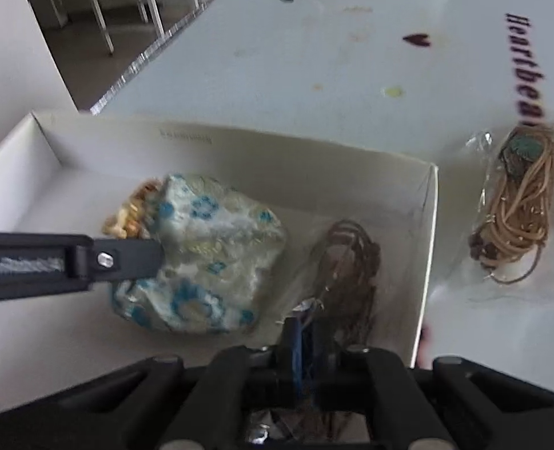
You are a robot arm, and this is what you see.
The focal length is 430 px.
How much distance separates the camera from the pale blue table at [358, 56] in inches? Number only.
13.5

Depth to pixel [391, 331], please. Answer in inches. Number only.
6.9

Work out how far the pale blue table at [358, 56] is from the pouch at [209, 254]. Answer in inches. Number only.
9.5

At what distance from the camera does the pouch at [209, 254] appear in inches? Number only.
7.6

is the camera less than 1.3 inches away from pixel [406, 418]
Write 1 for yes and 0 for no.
0

